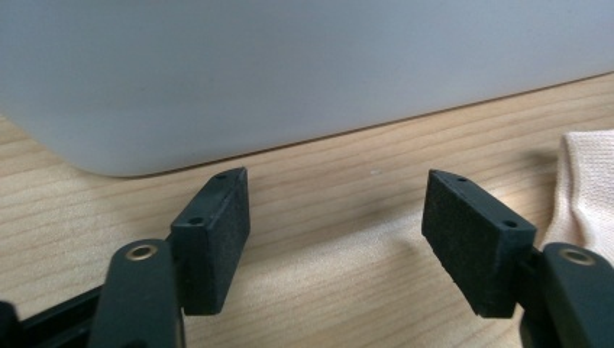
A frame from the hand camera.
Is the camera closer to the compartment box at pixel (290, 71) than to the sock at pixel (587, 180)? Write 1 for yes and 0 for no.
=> 1
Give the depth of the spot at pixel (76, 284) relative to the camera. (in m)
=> 0.093
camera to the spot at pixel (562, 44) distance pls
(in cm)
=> 12.2
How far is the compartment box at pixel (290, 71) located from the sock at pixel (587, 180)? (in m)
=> 0.123
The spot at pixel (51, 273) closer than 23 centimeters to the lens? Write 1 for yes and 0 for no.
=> 1
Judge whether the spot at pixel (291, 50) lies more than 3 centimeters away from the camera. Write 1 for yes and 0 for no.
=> 1
